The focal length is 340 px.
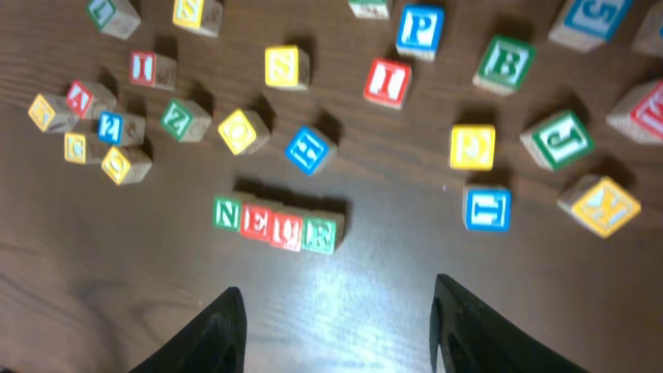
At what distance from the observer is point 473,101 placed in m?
0.272

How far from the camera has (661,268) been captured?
25.1 cm

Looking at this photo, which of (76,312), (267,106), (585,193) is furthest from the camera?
(76,312)

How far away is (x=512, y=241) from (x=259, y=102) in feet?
0.847

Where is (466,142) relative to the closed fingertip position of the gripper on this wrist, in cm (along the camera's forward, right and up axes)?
(15.5, 10.3, 6.7)

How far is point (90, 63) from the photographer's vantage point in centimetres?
37.6

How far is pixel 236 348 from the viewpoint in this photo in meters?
0.087

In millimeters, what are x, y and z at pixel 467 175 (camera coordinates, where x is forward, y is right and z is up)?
(281, 117, 8)

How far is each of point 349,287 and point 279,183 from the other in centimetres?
12.1

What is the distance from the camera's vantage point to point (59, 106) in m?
0.371

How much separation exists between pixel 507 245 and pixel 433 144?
10.4 cm

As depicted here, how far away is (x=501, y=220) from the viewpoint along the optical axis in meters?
0.249

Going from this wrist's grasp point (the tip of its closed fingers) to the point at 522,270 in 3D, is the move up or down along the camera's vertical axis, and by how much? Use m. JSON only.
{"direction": "down", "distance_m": 0.037}

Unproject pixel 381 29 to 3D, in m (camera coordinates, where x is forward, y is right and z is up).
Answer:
(0.285, 0.046, 0.132)

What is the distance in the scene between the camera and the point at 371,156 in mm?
301

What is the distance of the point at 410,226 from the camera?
0.982 feet

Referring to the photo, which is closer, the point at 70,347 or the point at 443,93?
the point at 443,93

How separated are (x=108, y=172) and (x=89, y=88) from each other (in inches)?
3.54

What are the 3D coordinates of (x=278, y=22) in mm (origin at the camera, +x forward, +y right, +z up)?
(309, -46, 150)

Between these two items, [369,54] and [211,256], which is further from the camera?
[211,256]

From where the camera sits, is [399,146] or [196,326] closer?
[196,326]

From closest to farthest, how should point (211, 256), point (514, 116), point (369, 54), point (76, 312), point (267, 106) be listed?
point (514, 116) → point (369, 54) → point (267, 106) → point (211, 256) → point (76, 312)

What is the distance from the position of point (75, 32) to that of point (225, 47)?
19.6 centimetres

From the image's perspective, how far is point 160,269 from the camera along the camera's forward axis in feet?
1.267

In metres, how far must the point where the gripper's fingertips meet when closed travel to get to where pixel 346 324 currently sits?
0.256

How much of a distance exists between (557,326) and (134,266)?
43.9cm

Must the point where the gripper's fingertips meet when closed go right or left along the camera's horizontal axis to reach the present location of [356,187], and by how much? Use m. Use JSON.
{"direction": "right", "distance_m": 0.026}
